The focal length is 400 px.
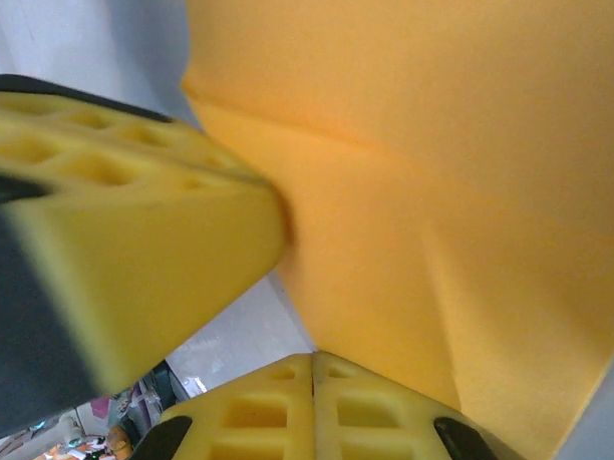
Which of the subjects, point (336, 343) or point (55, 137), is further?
point (336, 343)

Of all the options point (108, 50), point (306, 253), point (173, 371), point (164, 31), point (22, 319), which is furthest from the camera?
point (173, 371)

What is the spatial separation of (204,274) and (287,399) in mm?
27

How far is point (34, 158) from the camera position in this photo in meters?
0.062

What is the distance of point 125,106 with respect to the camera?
9.0cm

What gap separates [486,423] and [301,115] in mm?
59

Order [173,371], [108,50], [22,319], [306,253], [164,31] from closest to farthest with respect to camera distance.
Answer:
[22,319] < [306,253] < [164,31] < [108,50] < [173,371]

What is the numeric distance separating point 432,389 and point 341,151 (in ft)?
0.144

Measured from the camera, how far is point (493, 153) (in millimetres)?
47

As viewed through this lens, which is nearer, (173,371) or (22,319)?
(22,319)

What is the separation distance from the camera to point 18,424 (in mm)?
63

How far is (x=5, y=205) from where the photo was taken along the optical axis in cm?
4.6

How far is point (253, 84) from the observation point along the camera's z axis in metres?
0.080

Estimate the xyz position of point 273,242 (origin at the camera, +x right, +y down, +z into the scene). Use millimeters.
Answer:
(-6, 2, 70)

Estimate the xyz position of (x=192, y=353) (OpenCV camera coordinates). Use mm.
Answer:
(-59, 63, 201)

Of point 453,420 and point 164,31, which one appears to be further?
point 164,31

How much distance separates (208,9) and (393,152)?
0.055m

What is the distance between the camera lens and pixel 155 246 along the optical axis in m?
0.055

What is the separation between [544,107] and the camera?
42mm

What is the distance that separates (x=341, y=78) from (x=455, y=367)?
1.94 inches

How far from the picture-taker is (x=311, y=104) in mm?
68

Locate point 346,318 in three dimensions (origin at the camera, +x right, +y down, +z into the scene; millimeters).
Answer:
(8, 18, 79)
